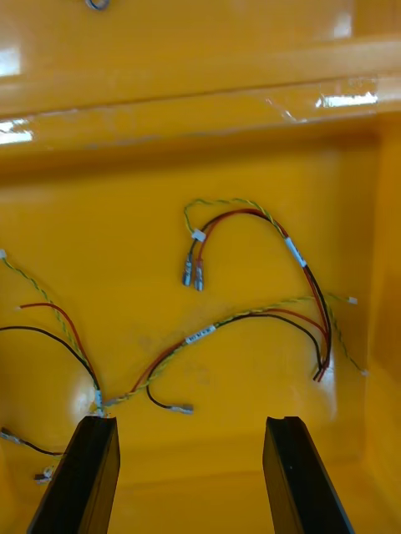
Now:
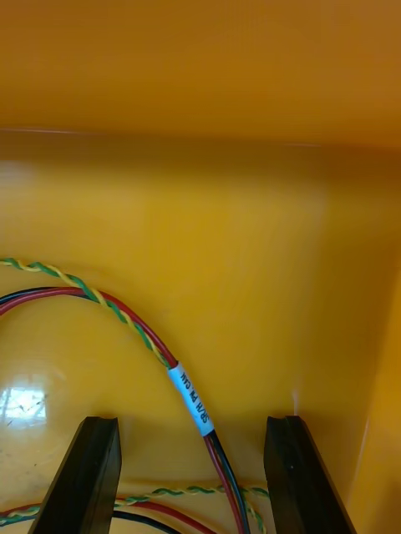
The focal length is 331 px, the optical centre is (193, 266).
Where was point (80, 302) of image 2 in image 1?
[245, 216]
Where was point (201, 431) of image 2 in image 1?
[301, 265]
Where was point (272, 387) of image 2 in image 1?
[329, 243]
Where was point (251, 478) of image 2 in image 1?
[324, 290]
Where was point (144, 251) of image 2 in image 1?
[270, 190]
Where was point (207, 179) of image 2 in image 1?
[293, 156]
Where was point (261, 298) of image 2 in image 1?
[319, 202]
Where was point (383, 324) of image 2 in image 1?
[373, 206]
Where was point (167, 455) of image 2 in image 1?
[286, 283]
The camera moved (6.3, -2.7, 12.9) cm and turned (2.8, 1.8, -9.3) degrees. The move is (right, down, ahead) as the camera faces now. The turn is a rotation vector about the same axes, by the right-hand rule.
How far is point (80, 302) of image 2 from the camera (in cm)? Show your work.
In image 1: (245, 216)
Lens distortion: small
Corrected for the turn = (245, 216) rotated by (-2.8, -1.8, 9.3) degrees = (240, 241)
Parallax in x = 240 - 80 = 160 px
Pixels from centre = 240 - 193 = 47 px
Depth = (focal length · move right - pixels from centre · move ahead) / parallax = (331 · 6.3 - 47 · 12.9) / 160 = (2085.3 - 606.3) / 160 = 1479 / 160 = 9.2 cm
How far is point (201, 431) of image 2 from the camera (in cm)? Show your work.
In image 1: (301, 265)
Lens distortion: small
Corrected for the turn = (301, 265) rotated by (-2.8, -1.8, 9.3) degrees = (287, 298)
Parallax in y = 298 - 431 = -133 px
Pixels from centre = 298 - 266 = 32 px
Depth = (focal length · move down - pixels from centre · move ahead) / parallax = (331 · (-2.7) - 32 · 12.9) / (-133) = (-893.7 - 412.8) / (-133) = -1306.5 / (-133) = 9.8 cm
